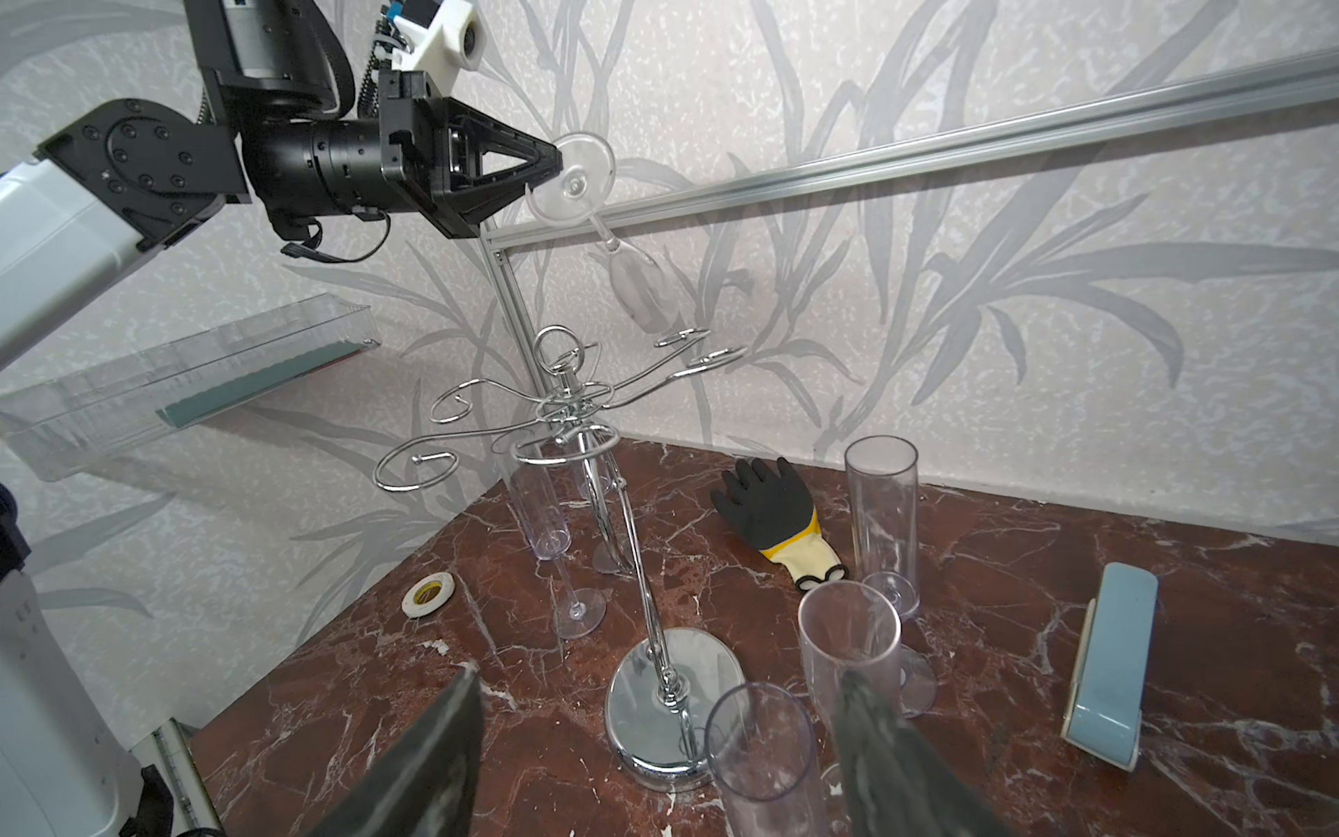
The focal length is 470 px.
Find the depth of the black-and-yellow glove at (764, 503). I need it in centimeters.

around 63.1 centimeters

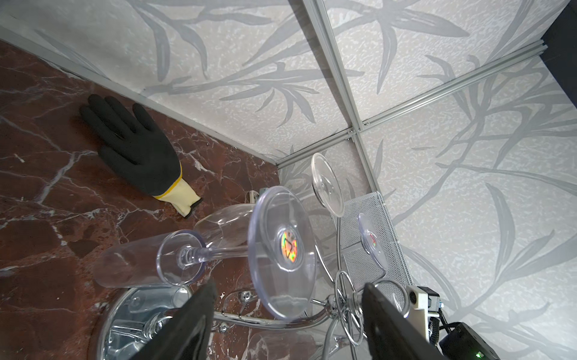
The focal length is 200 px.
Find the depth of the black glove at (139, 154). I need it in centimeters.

around 35.7 centimeters

